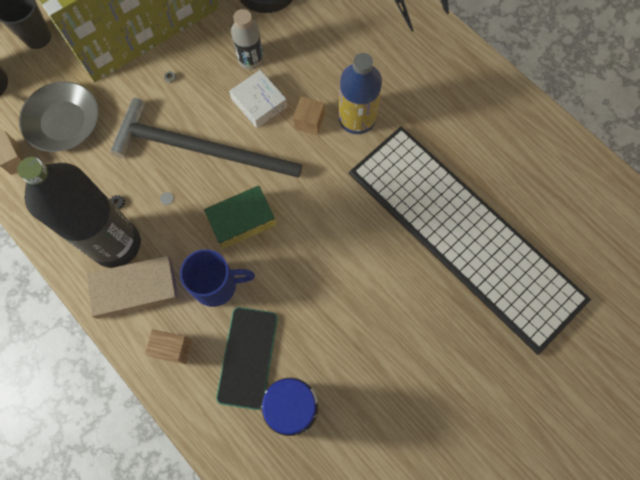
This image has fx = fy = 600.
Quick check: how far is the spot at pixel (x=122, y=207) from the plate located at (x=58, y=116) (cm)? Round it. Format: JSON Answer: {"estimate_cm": 22}
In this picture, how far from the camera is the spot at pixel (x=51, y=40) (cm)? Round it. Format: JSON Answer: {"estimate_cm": 115}
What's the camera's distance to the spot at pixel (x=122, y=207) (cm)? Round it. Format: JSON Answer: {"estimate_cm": 105}
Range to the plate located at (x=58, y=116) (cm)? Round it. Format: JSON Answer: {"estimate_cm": 110}
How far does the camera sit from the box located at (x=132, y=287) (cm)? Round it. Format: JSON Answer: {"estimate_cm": 98}
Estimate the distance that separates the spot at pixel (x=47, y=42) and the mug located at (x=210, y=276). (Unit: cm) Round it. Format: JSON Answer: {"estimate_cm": 57}
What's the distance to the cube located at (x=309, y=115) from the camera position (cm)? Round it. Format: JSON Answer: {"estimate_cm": 105}
